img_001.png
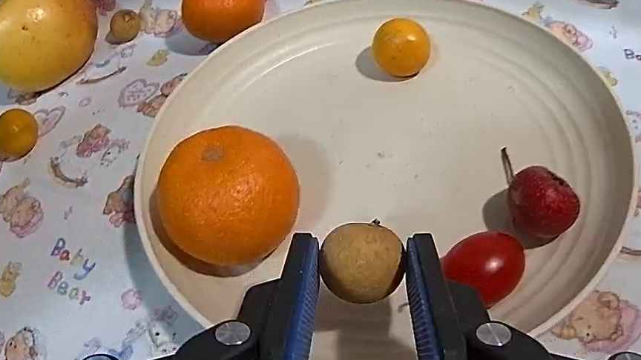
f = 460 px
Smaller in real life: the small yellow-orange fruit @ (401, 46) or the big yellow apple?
small yellow-orange fruit
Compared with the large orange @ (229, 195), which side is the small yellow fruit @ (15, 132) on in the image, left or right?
left
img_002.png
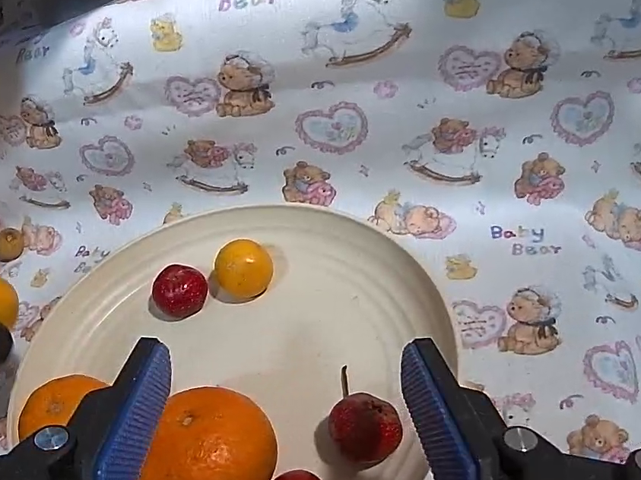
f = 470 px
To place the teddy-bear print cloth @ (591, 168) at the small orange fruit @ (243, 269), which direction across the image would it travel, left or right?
left
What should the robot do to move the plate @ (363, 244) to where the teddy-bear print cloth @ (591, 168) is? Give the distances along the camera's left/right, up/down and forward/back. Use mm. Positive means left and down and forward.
(-130, -40, -4)
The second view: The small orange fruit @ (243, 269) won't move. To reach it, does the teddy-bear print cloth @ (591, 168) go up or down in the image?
down
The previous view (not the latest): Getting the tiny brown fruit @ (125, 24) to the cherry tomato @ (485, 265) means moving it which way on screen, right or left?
right
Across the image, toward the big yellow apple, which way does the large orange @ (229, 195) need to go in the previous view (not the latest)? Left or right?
left
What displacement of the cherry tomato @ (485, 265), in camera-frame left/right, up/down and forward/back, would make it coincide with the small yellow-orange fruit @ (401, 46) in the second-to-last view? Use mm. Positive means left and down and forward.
(18, -78, 82)
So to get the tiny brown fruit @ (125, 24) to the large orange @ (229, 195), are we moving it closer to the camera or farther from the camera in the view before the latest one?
closer
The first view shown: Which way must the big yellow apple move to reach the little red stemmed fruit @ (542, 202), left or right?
right
